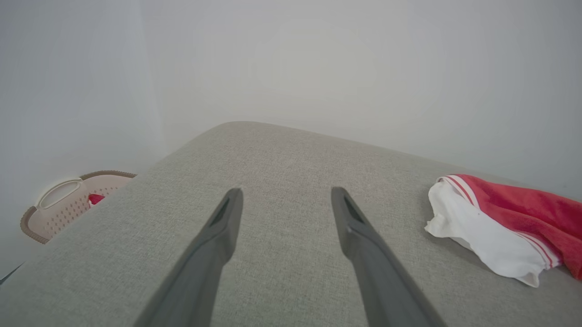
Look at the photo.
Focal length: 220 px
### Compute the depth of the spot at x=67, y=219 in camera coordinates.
20.9 in.

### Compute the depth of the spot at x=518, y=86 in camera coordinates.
18.5 in.

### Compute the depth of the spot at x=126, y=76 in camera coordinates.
24.0 in.

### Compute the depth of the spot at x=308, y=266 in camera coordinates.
8.1 in.

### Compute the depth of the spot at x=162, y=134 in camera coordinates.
31.7 in.

